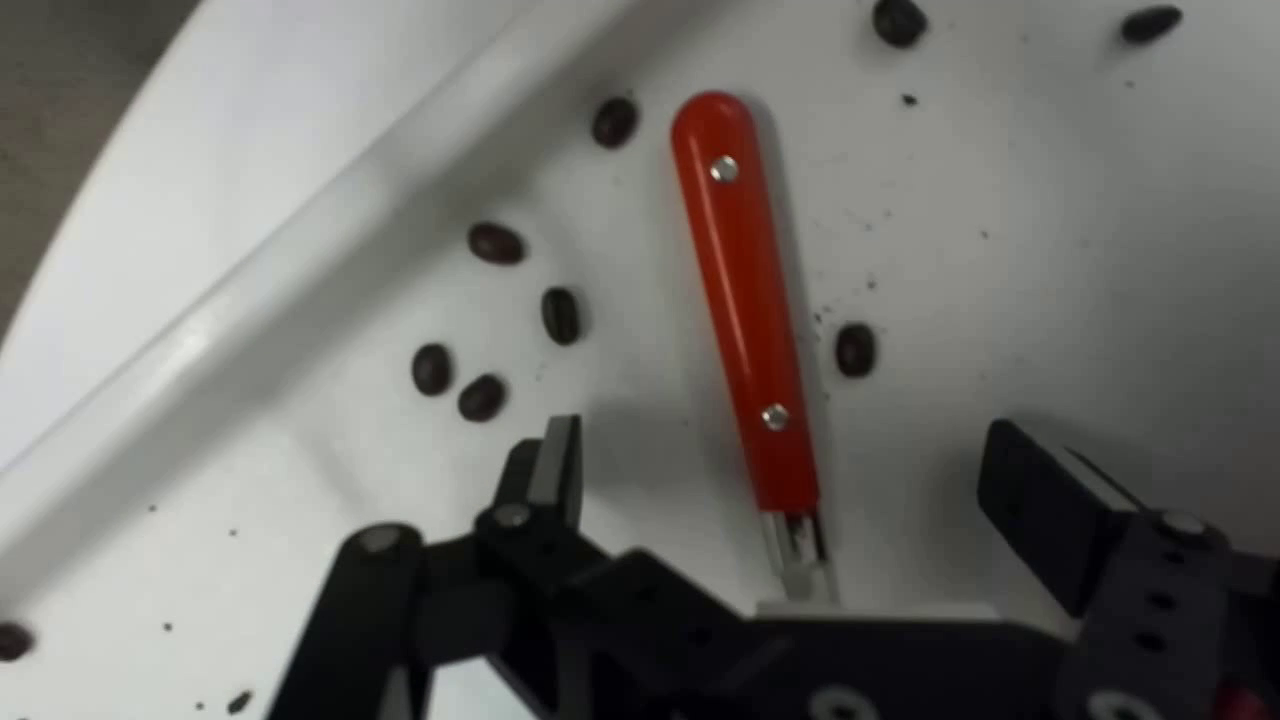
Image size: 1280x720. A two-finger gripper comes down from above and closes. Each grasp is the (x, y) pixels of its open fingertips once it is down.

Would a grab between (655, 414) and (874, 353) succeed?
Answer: Yes

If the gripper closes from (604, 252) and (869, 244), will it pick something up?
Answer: Yes

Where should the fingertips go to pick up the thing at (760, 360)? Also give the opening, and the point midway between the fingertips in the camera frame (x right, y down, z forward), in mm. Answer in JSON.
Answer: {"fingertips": [[663, 355], [844, 317]], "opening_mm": 39, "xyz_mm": [25, -5, 157]}

